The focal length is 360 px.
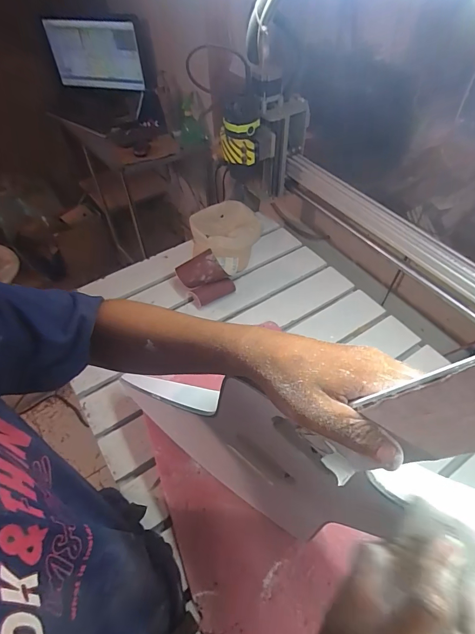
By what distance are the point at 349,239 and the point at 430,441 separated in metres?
0.961

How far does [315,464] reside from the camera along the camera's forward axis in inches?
13.40

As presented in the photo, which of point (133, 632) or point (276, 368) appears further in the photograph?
point (133, 632)

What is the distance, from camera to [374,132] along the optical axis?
1280mm

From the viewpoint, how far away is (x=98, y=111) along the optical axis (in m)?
1.643

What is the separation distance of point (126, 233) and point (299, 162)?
1229mm

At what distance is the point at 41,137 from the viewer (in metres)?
1.677

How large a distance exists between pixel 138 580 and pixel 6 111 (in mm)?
1920

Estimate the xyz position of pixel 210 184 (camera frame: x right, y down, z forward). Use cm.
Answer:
(-12.4, -60.8, 168.8)

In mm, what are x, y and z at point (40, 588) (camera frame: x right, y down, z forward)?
(-137, 189, 248)

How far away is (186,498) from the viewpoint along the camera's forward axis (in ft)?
1.997

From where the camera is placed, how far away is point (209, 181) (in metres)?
1.676

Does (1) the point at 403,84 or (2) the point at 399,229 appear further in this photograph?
(1) the point at 403,84

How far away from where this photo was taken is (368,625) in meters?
0.241

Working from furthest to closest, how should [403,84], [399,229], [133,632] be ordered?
[403,84] > [399,229] > [133,632]

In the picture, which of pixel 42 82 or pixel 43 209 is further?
pixel 43 209

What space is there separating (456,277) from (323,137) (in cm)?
93.5

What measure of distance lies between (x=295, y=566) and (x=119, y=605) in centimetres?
30.4

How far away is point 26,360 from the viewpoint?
33.4 centimetres

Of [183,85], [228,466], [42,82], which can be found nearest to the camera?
[228,466]

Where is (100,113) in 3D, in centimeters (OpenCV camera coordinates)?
(-60.6, -90.1, 163.8)

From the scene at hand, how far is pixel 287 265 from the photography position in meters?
0.975

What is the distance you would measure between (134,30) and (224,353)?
156.9 centimetres
